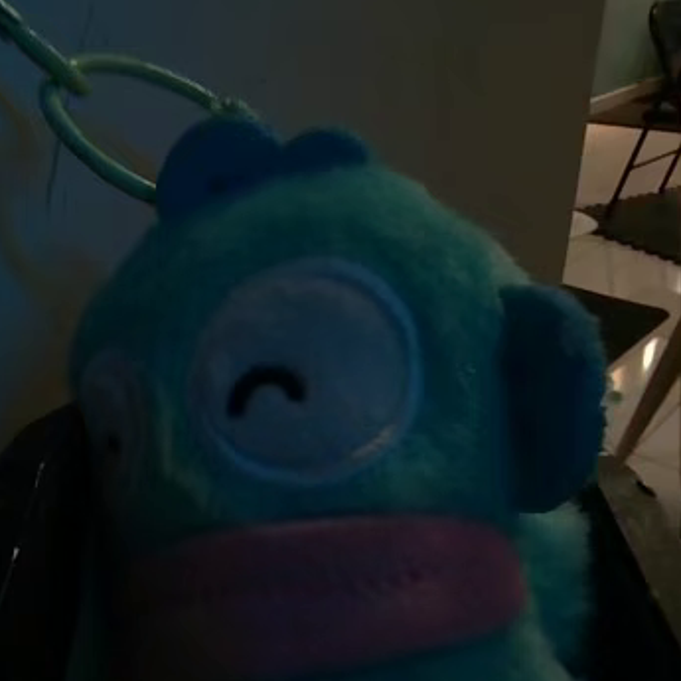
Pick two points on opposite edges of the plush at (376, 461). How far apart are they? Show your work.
Physical span: about 5.1 cm
Edges: (97, 473), (596, 453)
Apparent span = sqrt((596 - 97)^2 + (473 - 453)^2) = 499 px
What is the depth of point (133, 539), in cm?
8.0
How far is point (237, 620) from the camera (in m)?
0.070
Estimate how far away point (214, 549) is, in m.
0.074
